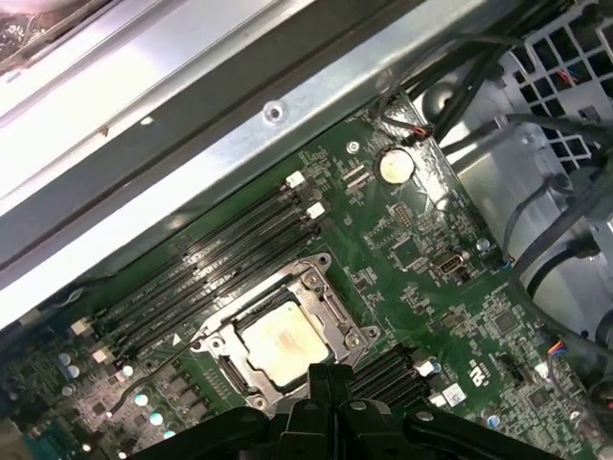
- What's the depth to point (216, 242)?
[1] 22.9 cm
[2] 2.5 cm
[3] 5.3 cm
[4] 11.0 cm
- [1]
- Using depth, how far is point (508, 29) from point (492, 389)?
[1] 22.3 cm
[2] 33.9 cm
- [1]
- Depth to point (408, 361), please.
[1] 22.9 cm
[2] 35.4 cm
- [1]
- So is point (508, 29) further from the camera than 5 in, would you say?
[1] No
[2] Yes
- [2]
